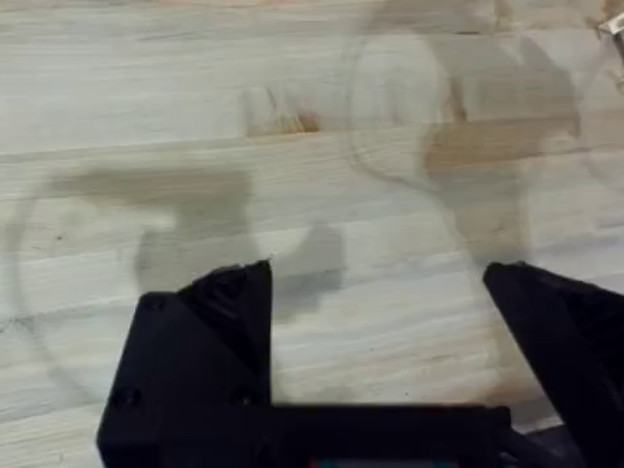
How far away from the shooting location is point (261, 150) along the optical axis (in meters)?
0.452

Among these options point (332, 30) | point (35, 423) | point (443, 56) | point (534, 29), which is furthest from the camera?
point (534, 29)

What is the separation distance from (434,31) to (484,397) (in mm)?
396

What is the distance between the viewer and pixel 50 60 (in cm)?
39.0

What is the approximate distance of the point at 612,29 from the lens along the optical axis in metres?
0.554

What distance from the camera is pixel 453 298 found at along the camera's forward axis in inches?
20.63

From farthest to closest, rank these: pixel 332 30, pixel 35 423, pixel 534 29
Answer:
pixel 534 29, pixel 332 30, pixel 35 423

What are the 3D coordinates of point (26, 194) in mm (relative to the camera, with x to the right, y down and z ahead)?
(-246, -34, 389)

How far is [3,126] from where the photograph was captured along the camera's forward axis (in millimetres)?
381

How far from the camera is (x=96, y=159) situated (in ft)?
1.330

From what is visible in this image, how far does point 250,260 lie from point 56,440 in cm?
23.6

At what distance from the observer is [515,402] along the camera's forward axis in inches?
21.82

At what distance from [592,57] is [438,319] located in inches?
13.58

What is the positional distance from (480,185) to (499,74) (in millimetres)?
120

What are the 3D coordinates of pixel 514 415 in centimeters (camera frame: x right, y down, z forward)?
(22.7, 20.5, 55.4)

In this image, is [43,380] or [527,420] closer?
[43,380]

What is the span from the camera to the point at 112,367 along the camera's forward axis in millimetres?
416

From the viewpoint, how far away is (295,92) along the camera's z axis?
1.502 ft

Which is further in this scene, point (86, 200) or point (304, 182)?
point (304, 182)

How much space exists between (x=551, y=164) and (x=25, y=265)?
0.551 meters

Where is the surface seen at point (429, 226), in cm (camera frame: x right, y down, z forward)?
(12.3, -0.7, 51.2)

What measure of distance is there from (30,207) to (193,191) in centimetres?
14.0

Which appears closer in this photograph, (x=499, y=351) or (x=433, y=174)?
(x=433, y=174)
